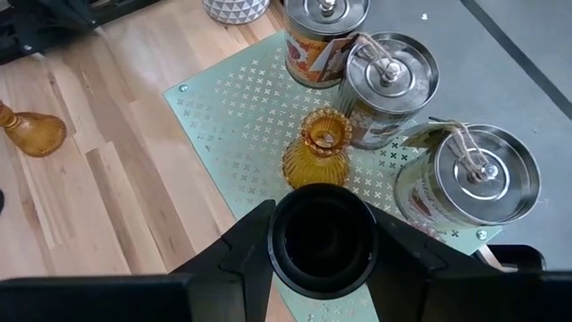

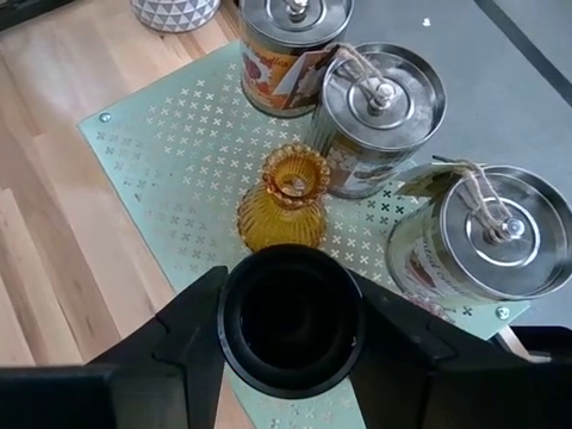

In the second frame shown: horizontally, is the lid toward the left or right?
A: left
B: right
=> B: right
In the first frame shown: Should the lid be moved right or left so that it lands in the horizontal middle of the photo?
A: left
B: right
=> A: left
